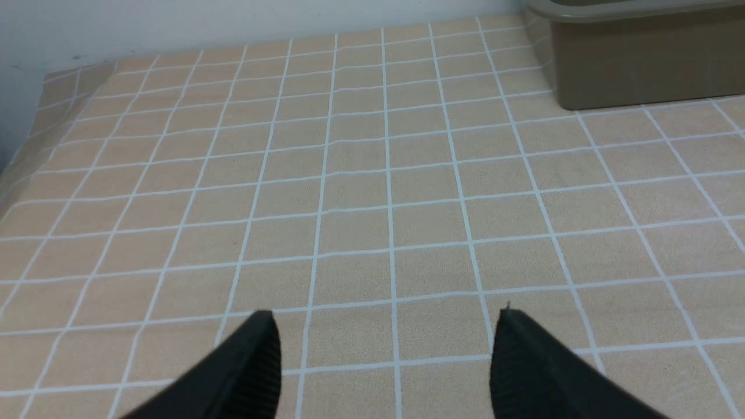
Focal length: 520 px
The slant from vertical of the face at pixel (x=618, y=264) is 90 deg.
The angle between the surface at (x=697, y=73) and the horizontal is 74 deg.
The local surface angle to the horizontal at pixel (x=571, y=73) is 74 deg.
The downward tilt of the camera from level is 42 deg.
